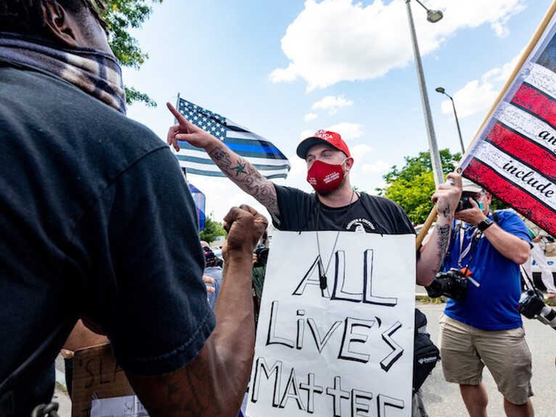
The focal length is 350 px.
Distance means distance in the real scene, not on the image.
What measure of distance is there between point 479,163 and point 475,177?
0.09 meters

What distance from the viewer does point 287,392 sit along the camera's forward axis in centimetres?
204

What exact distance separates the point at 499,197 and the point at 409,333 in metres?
1.09

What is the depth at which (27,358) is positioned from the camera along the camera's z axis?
0.51m

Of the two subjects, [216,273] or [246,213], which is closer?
[246,213]

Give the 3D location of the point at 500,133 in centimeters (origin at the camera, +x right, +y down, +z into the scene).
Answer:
(142, -48, 239)

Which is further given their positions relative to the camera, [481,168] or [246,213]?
[481,168]

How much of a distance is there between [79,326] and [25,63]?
1512 millimetres

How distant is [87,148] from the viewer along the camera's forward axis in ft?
1.76

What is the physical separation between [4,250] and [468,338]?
11.9 feet

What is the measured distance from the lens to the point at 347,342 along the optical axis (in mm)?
2017

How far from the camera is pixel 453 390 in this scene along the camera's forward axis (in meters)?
4.20

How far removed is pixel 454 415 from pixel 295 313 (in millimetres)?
2651

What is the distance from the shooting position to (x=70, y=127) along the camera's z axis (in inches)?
20.9

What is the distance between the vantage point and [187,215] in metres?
0.64

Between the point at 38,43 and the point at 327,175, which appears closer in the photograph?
the point at 38,43

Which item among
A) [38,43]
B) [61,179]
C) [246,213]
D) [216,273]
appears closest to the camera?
[61,179]

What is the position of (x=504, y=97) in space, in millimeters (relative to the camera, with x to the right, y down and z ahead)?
(1407, -697, 2330)

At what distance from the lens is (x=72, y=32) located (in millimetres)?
819

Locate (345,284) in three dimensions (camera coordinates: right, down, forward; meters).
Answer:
(0.40, 0.45, 2.14)

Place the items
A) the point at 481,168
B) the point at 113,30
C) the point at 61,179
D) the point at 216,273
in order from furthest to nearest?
the point at 113,30
the point at 216,273
the point at 481,168
the point at 61,179

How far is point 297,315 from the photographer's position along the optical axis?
2164mm

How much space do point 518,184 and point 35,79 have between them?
8.60ft
